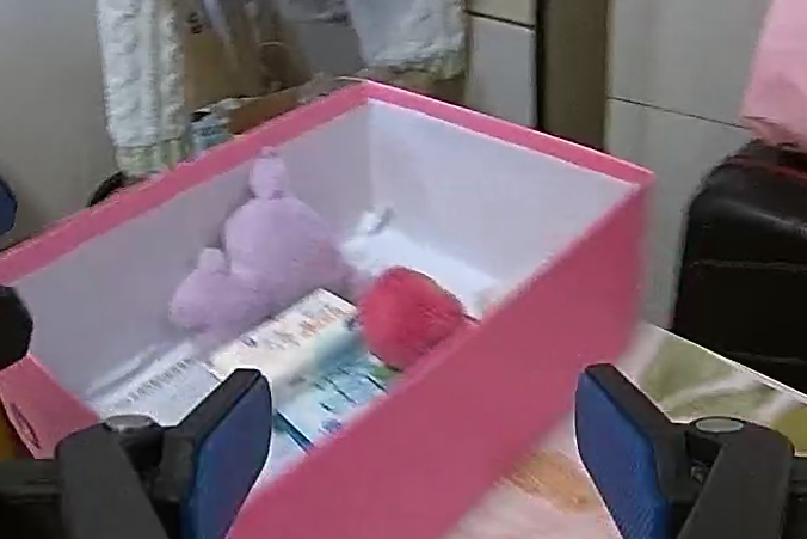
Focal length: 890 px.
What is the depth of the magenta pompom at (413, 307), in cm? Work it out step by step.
Physical span ≈ 4.7 cm
Edges: (365, 342), (442, 287)
Span in pixels = √((442 − 365)² + (342 − 287)²) = 95 px
Distance from the camera = focal length × physical span / span in pixels = 890 × 4.7 / 95 = 44.0 cm
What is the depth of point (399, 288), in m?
0.436
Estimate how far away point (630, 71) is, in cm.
116.3
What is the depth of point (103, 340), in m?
0.451
